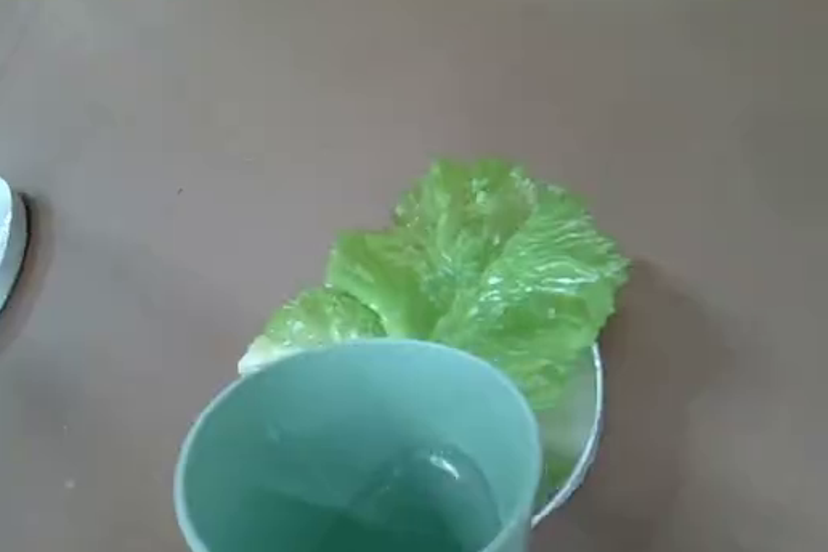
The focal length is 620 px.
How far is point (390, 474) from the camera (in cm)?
15.0
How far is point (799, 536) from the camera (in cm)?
21.2
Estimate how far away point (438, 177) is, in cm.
25.1
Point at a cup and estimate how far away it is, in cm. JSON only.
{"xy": [358, 477], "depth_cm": 15.0}
